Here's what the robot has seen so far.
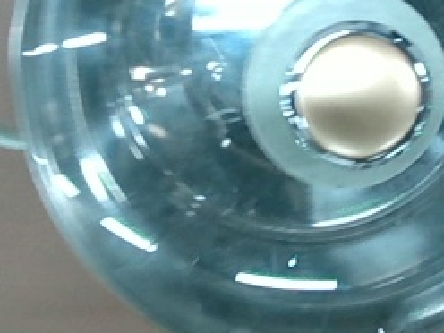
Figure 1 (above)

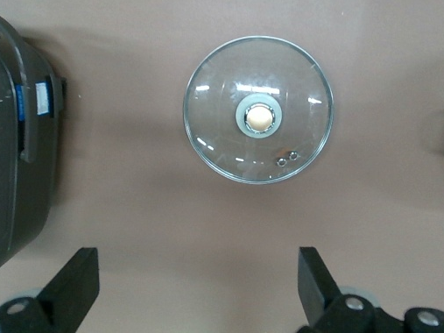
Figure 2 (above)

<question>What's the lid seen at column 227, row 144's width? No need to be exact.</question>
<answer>Probably around 24 centimetres.</answer>
